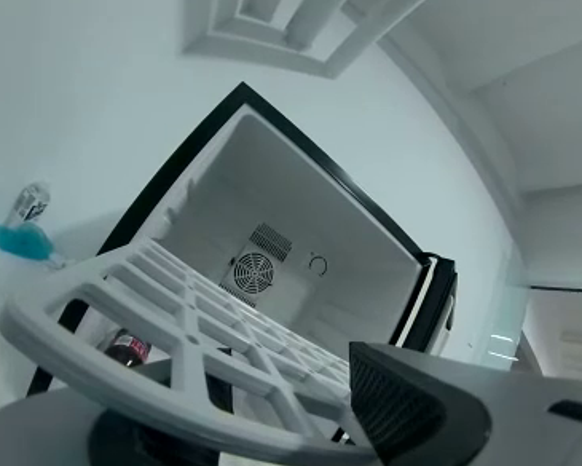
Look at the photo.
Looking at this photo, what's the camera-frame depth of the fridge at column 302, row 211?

43.7 cm

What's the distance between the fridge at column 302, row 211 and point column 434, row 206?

109.5 cm

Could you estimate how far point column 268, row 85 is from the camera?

84.5 cm

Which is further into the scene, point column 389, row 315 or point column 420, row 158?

point column 420, row 158

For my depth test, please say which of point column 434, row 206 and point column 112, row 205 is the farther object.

point column 434, row 206

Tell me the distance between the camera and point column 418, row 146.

119.1 cm

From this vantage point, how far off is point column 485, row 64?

121.8 cm

